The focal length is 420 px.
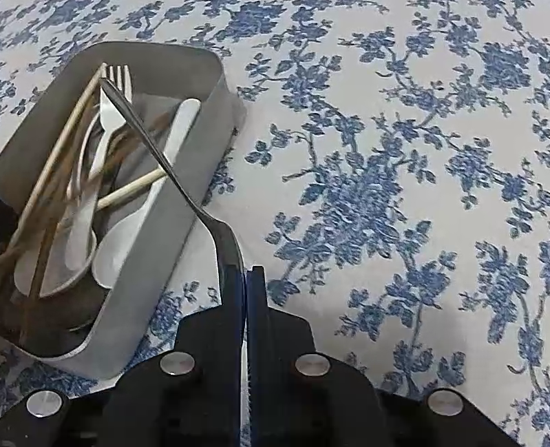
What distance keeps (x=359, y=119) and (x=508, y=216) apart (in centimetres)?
12.2

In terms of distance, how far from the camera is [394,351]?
211 millimetres

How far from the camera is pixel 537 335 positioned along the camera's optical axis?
205mm

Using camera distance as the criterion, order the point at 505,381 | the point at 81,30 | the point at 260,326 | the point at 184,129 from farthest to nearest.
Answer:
the point at 81,30 > the point at 184,129 > the point at 505,381 > the point at 260,326

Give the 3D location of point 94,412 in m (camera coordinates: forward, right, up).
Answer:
(0.072, -0.034, -0.038)

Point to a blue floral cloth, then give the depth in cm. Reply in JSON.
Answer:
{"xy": [487, 125], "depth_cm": 27.8}

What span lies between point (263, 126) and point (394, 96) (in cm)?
10.1

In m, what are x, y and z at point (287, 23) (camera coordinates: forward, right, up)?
(0.347, 0.013, 0.177)

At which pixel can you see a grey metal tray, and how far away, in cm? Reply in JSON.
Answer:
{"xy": [171, 248], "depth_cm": 23.2}

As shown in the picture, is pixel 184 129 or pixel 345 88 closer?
pixel 184 129

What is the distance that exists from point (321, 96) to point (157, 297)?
18.2cm

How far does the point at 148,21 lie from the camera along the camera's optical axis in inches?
14.44

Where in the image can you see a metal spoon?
(150, 145)

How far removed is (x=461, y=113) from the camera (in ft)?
0.93

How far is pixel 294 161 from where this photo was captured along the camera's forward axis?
0.895 feet

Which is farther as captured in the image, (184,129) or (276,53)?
(276,53)

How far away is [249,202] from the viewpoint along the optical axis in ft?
0.85

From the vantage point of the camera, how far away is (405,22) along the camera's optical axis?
340mm

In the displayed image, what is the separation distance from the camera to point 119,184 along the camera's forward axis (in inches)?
10.56

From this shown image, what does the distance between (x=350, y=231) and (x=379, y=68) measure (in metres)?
0.15
